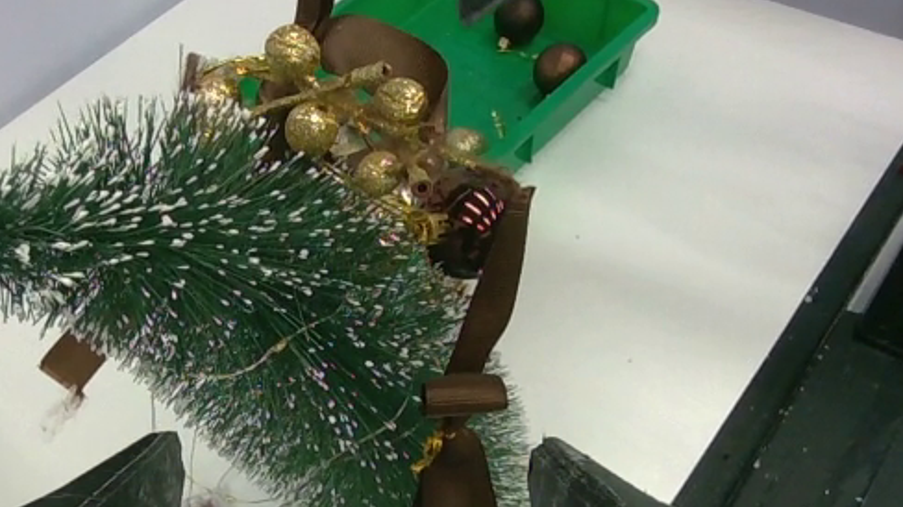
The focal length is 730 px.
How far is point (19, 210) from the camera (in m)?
0.12
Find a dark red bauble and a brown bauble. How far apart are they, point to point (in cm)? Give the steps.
Dark red bauble: pixel (519, 19), depth ~ 68.0 cm
Brown bauble: pixel (556, 65), depth ~ 63.0 cm
Gap across the image ~ 6.8 cm
Depth gap = 68.0 - 63.0 = 5.0 cm
Total distance = sqrt(gap across the image**2 + depth gap**2) = sqrt(6.8**2 + 5.0**2) = 8.4 cm
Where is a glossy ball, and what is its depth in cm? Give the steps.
Location: (309, 130)
Opposite edges: (287, 120), (336, 139)
Size in pixels = sqrt((336 - 287)**2 + (139 - 120)**2) = 53 px
Real size ~ 1.3 cm
Distance = focal length * real size / size in pixels = 730 * 1.3 / 53 = 17.9 cm
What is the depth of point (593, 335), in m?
0.53
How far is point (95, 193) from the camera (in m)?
0.13
